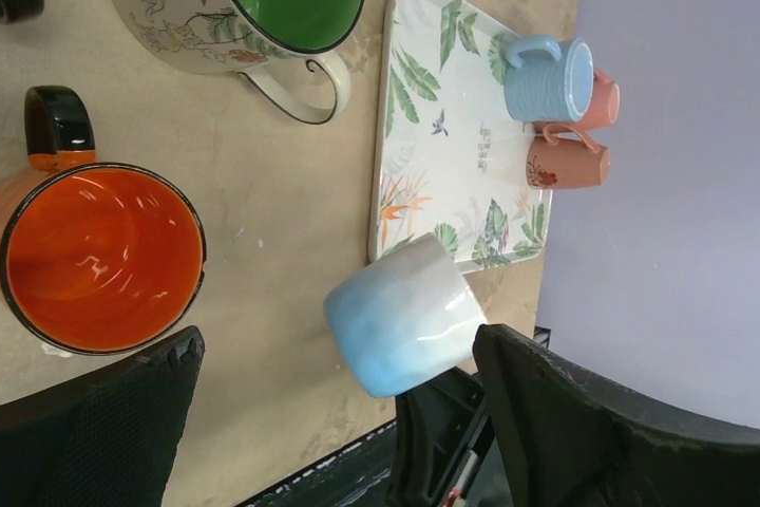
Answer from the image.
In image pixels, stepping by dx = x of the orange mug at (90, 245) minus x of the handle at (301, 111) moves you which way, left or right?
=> left
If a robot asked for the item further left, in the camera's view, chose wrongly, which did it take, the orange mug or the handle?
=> the handle
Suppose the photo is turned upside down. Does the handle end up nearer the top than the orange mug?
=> no
